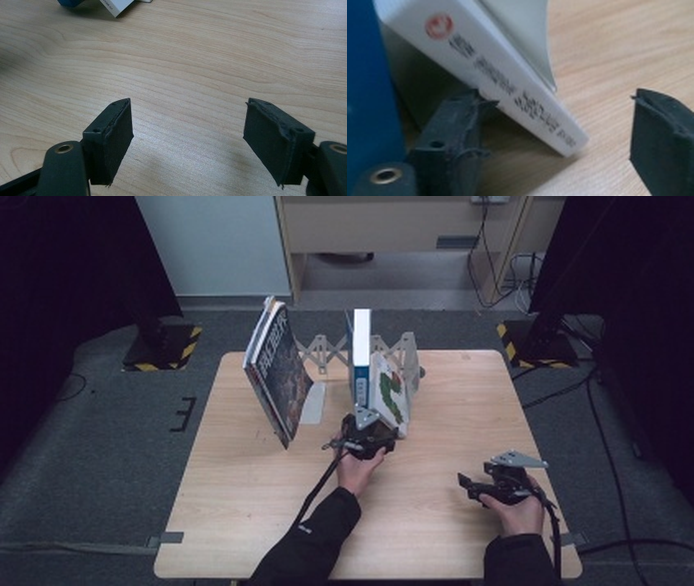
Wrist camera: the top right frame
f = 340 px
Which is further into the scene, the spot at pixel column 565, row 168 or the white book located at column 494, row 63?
The spot at pixel column 565, row 168
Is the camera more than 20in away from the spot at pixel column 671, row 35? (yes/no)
No
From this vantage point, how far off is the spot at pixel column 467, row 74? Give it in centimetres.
9.0cm
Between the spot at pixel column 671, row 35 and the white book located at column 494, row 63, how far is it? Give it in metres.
0.231m
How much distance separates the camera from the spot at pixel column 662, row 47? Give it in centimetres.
26.2cm
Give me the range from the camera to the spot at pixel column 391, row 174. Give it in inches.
2.7in
